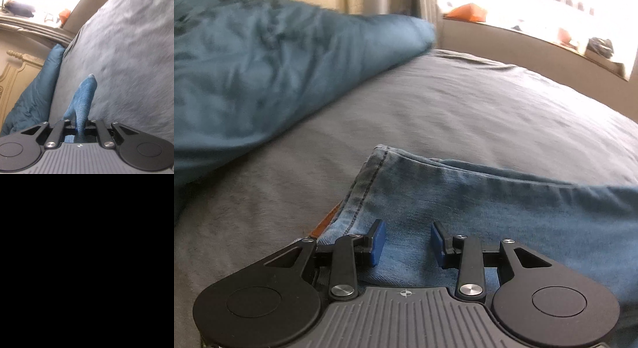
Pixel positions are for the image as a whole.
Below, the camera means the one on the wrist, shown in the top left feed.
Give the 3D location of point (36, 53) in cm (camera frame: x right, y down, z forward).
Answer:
(-77.1, -53.9, 136.0)

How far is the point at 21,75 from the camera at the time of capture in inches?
38.01

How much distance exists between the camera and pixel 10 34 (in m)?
1.144

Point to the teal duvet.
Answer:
[34, 100]

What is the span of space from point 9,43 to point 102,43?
5.324 ft

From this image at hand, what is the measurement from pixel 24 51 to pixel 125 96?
1.607m

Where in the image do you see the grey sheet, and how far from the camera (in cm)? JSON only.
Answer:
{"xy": [141, 60], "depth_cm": 15.6}

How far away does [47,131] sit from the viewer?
80 mm

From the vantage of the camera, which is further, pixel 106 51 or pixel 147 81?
pixel 106 51

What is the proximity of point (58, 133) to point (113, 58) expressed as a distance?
20.1 centimetres

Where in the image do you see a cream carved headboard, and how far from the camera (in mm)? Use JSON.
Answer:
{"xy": [0, 96], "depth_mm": 786}

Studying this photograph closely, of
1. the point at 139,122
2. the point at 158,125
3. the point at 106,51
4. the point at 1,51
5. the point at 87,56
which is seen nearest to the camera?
the point at 158,125

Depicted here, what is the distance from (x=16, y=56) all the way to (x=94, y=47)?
4.276ft

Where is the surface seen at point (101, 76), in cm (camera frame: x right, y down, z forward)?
(3.5, -2.5, 23.5)

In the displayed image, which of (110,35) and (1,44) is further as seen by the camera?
(1,44)

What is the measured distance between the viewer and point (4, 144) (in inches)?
1.62

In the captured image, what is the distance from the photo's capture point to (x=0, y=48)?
101.4 centimetres

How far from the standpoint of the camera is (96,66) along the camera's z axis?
265mm

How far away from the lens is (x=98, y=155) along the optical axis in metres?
0.047

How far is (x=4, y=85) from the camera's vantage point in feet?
2.770
